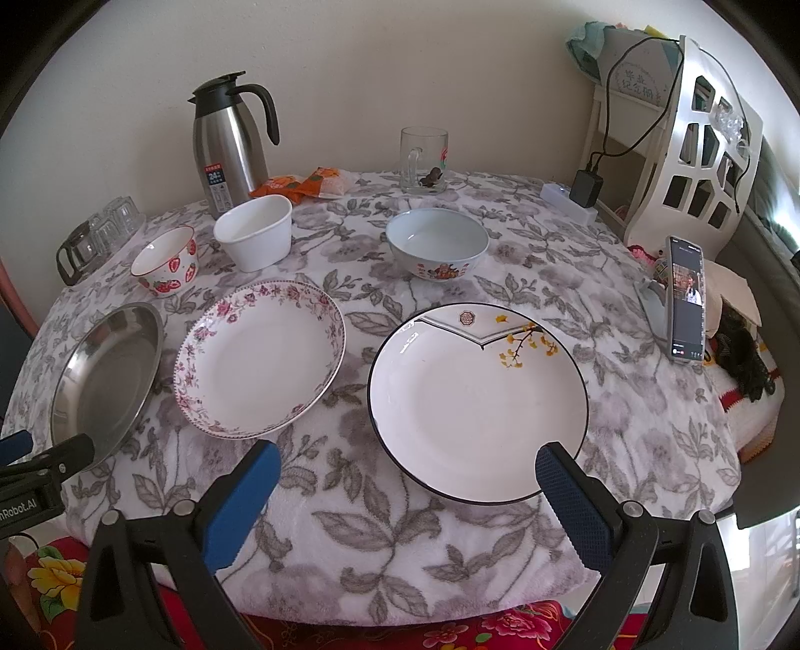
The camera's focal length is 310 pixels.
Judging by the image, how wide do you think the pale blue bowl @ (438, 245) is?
Maybe 11 centimeters.
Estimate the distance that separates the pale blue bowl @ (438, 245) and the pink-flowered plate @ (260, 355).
Straight line: 24 centimeters.
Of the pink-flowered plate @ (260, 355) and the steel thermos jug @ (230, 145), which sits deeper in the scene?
The steel thermos jug sits farther back.
